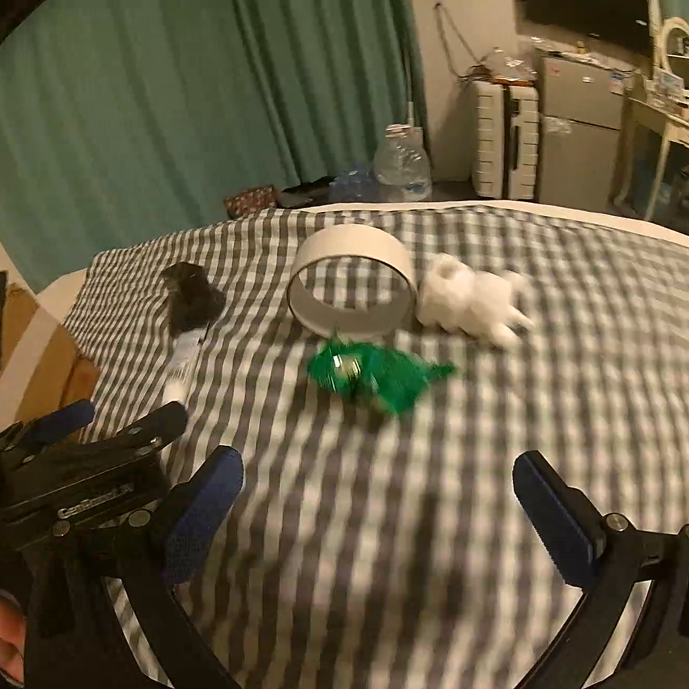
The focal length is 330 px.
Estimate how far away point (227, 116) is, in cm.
120.8
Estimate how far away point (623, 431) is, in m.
0.158
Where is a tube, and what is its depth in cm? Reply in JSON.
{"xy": [183, 361], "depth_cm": 23.1}
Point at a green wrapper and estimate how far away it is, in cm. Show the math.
Position in the image: (374, 374)
Endpoints: (311, 359), (425, 391)
Apparent size = √((425 - 311)² + (391 - 359)²) = 118 px
Physical size ≈ 6.7 cm
Depth = focal length × physical size / apparent size = 330 × 6.7 / 118 = 18.7 cm
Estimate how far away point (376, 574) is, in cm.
13.8
